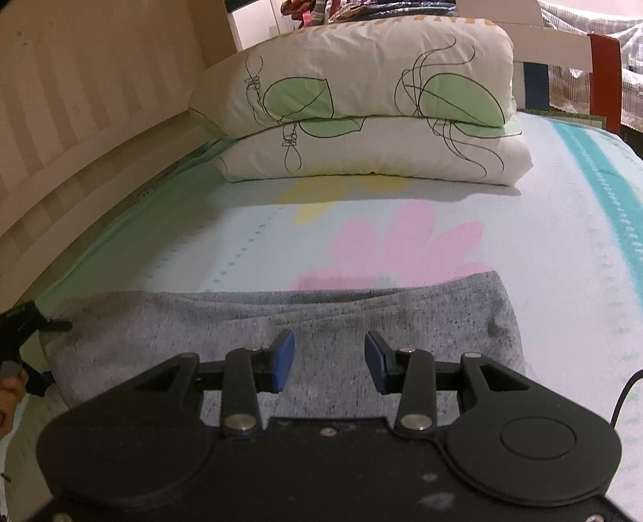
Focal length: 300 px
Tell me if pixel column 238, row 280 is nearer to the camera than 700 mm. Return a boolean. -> True
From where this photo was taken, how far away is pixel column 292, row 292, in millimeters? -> 334 mm.
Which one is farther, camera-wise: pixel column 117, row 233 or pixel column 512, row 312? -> Pixel column 117, row 233.
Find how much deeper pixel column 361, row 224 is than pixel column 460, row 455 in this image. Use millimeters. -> 380 mm.
